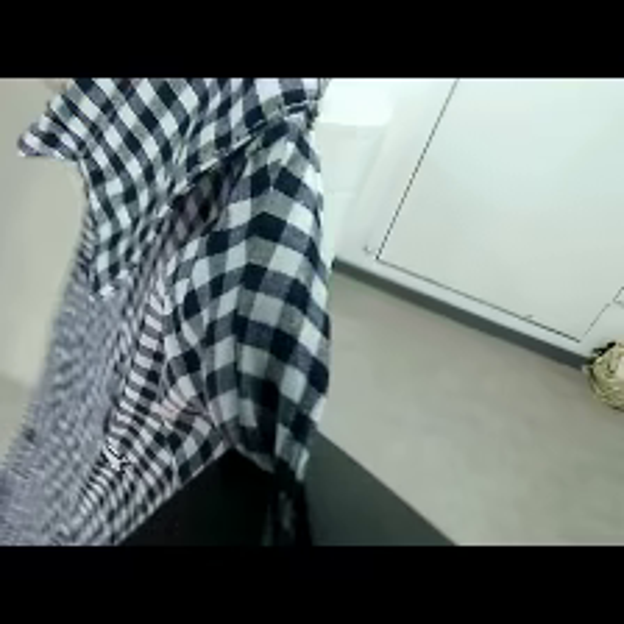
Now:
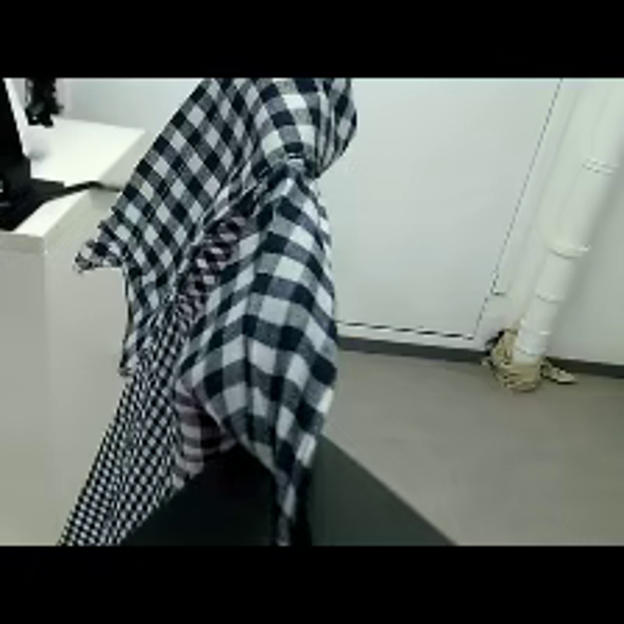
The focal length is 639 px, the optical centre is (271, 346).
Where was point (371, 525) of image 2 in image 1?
on the gripper
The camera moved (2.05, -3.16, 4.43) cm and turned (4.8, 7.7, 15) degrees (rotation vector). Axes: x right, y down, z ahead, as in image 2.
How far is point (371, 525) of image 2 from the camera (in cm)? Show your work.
In image 1: it moves with the camera, so can't triangulate
Depth: about 11.0 cm
